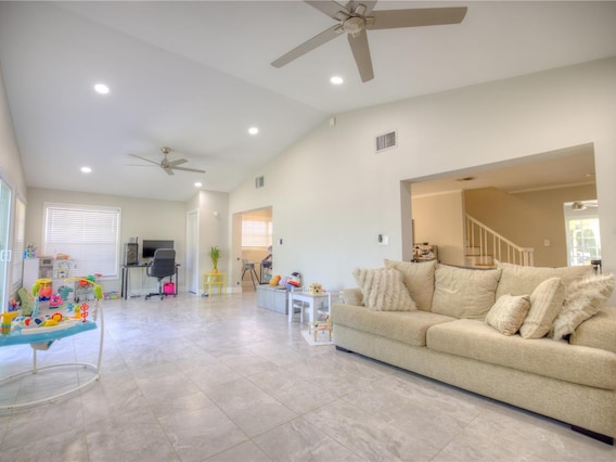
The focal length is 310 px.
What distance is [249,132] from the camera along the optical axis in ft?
17.3

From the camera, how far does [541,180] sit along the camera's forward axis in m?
6.03

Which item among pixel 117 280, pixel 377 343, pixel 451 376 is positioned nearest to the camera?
pixel 451 376

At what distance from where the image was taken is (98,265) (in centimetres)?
714

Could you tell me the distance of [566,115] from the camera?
2859mm

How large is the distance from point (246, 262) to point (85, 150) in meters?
4.73

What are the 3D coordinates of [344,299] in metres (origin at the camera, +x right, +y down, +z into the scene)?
(0.41, 0.77, 3.53)

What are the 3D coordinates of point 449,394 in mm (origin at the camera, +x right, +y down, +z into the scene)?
(1095, 1263, 2441)

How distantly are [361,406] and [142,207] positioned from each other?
7.30 meters

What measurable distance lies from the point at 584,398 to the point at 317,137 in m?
4.59

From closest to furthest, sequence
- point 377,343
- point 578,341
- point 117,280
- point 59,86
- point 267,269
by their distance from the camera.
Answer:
1. point 578,341
2. point 377,343
3. point 59,86
4. point 117,280
5. point 267,269

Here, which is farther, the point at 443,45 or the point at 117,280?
the point at 117,280

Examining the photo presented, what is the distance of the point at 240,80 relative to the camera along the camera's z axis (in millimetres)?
3945

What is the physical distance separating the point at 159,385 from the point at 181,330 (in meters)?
1.81

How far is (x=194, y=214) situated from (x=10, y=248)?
3.79 m

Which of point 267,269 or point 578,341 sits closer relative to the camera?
point 578,341

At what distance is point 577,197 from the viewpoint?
20.8 ft

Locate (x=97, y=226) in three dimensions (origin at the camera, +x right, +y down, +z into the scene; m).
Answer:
(-4.86, -0.11, 7.19)

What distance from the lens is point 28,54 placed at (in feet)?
10.5

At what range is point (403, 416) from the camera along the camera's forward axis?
6.88ft

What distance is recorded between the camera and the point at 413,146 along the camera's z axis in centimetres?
398

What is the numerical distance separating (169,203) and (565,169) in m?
8.36

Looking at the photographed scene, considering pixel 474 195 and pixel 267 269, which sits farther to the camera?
pixel 267 269
